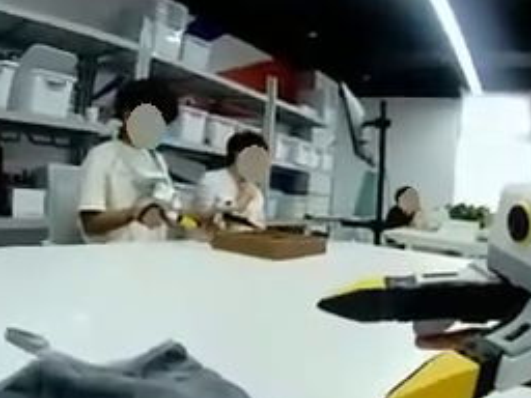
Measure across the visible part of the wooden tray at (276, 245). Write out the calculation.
Real size ≈ 37.7 cm
Edges: (212, 239), (323, 250)
Size in pixels = sqrt((323 - 212)^2 + (250 - 239)^2) = 112 px
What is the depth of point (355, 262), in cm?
133.0
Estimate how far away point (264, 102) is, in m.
3.783
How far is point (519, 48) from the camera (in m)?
3.741
